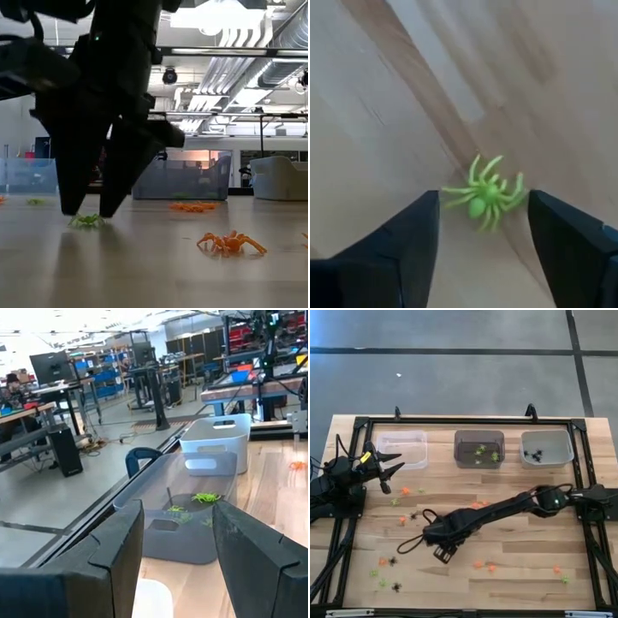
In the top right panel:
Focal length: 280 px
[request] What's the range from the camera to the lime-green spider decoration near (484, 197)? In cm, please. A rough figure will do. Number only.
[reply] 11
